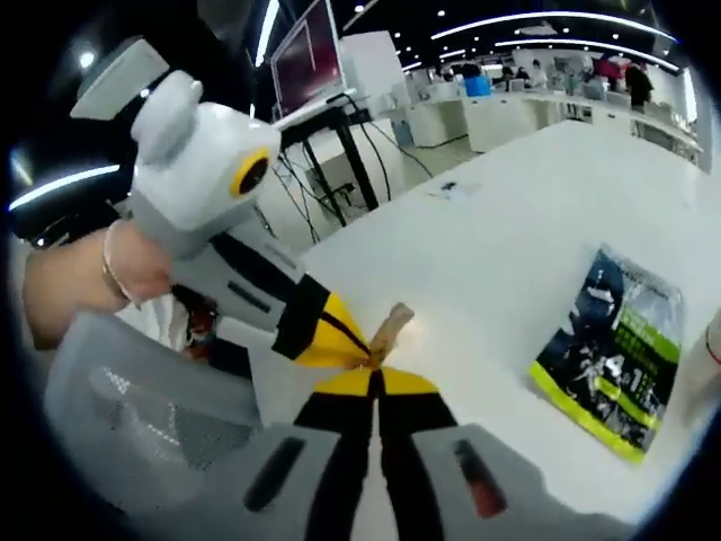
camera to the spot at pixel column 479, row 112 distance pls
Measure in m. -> Its depth is about 2.09 m.
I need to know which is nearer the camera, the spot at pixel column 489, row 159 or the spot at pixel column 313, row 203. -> It looks like the spot at pixel column 489, row 159 is nearer.
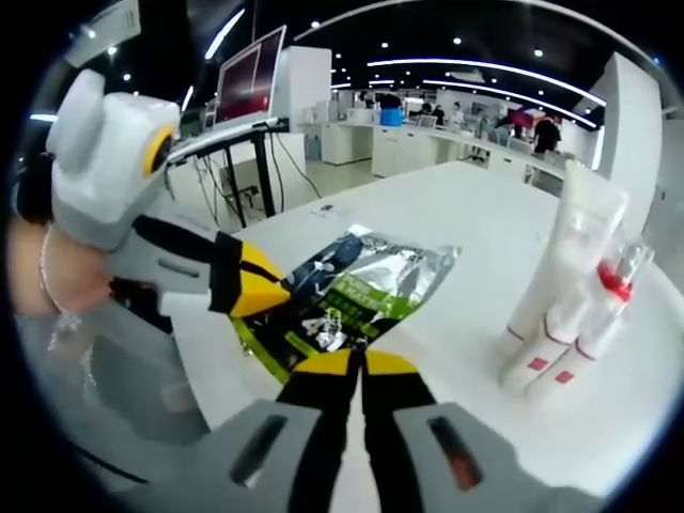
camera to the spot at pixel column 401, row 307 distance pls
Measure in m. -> Its depth is about 0.14 m.
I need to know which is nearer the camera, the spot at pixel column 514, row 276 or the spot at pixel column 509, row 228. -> It looks like the spot at pixel column 514, row 276 is nearer.
